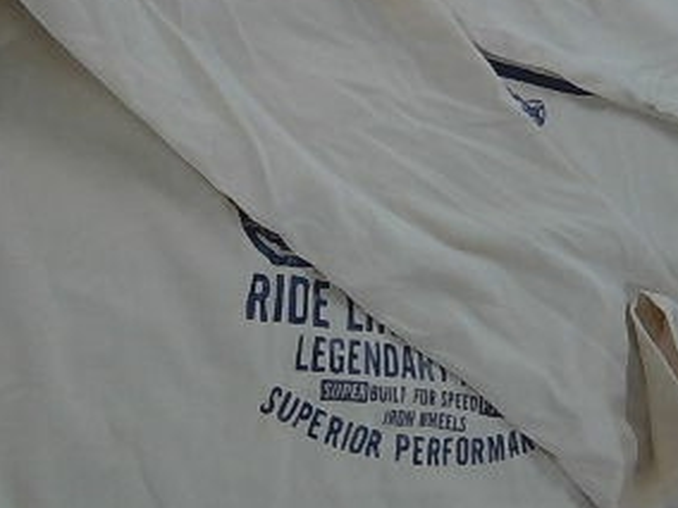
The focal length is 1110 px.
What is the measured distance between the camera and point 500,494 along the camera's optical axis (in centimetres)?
43.6

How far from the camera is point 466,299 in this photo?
1.428 ft

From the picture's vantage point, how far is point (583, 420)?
455 millimetres

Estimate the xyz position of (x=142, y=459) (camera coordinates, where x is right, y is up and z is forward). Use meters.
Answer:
(-0.064, -0.066, 0.367)

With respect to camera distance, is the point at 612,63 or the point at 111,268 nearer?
the point at 111,268

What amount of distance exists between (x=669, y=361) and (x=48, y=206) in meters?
0.27

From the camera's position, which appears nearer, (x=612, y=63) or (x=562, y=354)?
(x=562, y=354)

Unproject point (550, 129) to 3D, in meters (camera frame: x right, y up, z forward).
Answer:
(0.090, 0.053, 0.471)

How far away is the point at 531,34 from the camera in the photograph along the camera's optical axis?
469 millimetres

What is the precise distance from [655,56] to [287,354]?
0.23 meters

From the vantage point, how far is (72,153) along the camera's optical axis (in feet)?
1.20

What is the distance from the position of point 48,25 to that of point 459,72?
169 mm

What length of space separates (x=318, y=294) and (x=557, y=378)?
0.11 metres

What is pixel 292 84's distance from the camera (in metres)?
0.41

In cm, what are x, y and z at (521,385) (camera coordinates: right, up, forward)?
(7.2, -5.1, 44.3)

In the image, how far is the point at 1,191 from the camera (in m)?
0.35

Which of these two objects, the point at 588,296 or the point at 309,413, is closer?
the point at 309,413

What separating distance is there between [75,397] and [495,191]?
0.613ft

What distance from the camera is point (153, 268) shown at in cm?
37.5

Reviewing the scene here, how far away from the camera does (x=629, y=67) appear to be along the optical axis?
1.623 ft

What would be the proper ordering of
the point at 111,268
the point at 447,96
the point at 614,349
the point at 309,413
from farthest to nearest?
the point at 614,349, the point at 447,96, the point at 309,413, the point at 111,268

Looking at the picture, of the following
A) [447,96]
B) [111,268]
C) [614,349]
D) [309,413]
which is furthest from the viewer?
[614,349]

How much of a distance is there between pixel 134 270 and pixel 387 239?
0.10 metres
